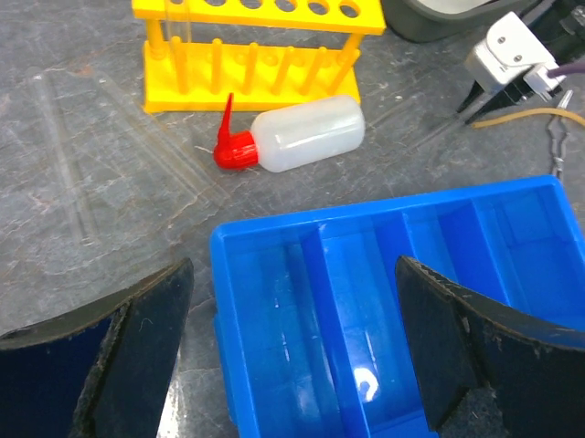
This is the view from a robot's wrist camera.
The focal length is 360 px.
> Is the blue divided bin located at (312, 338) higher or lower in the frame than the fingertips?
lower
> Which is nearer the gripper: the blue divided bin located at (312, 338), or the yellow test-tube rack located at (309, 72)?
blue divided bin
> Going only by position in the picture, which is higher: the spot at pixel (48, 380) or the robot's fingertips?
the robot's fingertips
